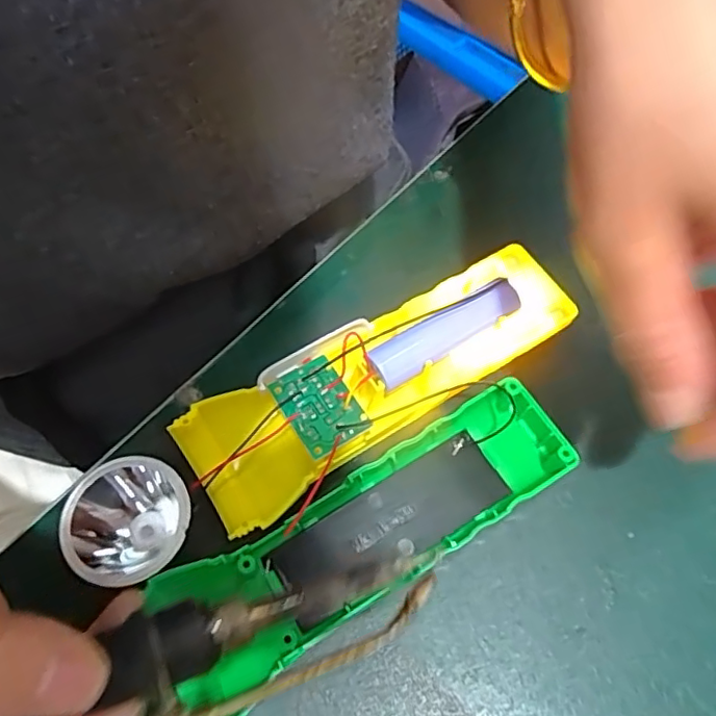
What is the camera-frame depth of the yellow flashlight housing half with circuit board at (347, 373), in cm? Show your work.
Edge pixels: (201, 485), (557, 282)
True size across the view ≈ 16.4 cm
Size in the image = √((557 - 201)² + (485 - 282)²) = 410 px
Focal length ≈ 600 px
Depth = focal length · true size / size in the image = 600 · 16.4 / 410 = 24.0 cm
